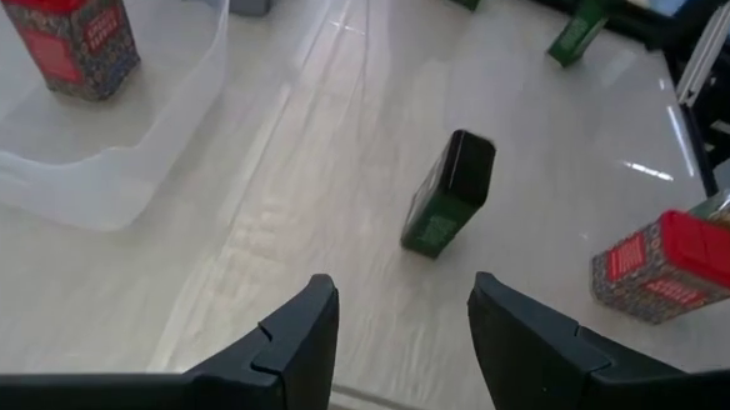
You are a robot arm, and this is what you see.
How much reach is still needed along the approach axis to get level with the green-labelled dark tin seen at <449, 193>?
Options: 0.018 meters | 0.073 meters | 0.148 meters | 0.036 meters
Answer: 0.148 meters
